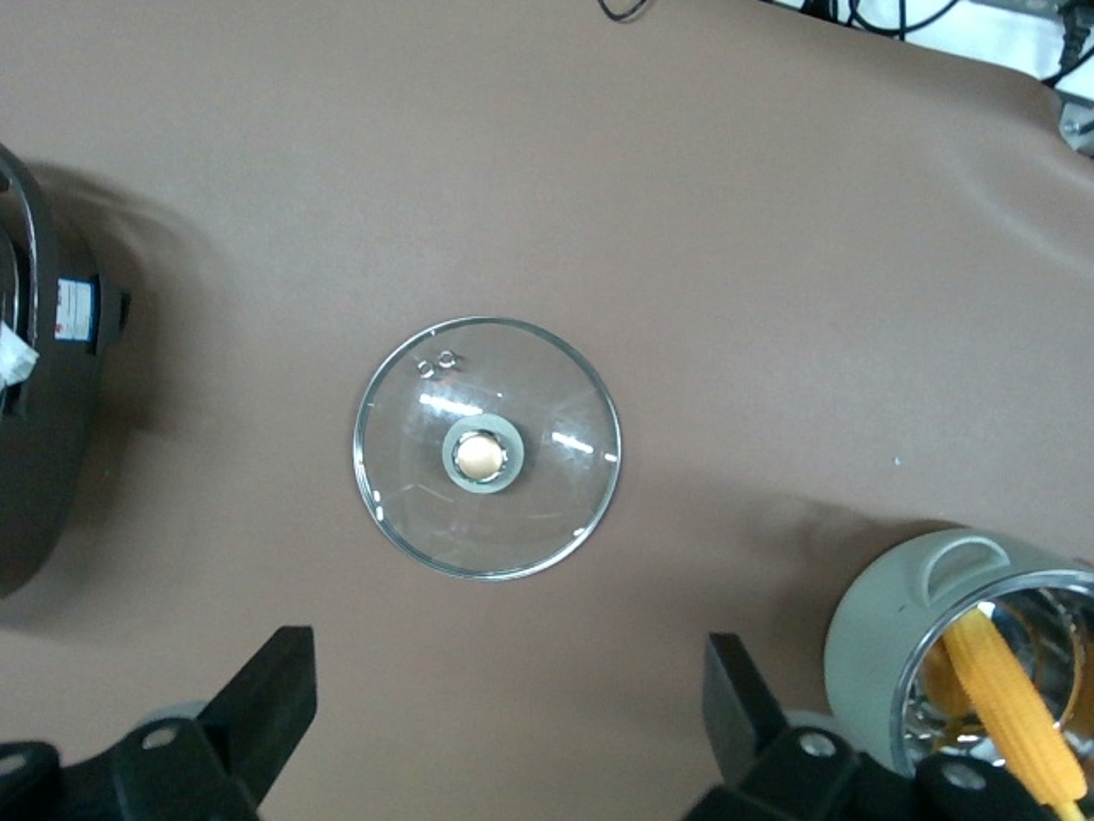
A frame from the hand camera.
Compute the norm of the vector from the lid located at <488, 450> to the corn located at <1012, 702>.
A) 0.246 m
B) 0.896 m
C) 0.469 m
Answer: C)
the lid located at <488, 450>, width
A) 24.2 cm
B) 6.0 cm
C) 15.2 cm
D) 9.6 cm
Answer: A)
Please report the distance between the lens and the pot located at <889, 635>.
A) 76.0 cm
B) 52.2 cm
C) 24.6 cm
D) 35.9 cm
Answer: B)
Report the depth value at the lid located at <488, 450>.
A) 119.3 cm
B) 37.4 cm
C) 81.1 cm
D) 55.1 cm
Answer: D)
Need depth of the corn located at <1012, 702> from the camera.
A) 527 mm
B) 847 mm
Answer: A)
